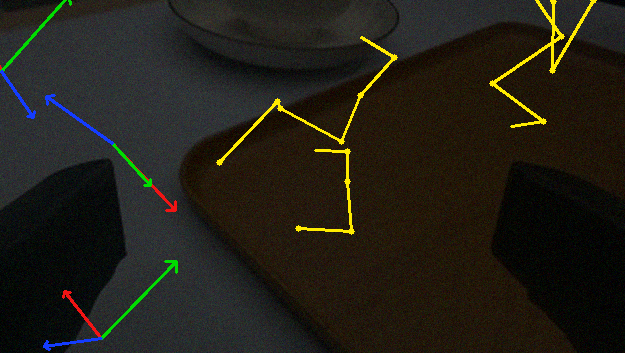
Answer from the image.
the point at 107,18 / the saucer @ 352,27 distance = 21.3 cm
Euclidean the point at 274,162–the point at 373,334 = 10.5 cm
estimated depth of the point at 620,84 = 35.2 cm
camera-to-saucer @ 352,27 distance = 36.6 cm
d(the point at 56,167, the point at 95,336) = 10.0 cm
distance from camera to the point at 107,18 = 35.1 cm
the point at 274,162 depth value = 21.8 cm
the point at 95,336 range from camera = 13.2 cm
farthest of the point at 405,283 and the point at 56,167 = the point at 56,167
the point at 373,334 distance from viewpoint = 14.7 cm
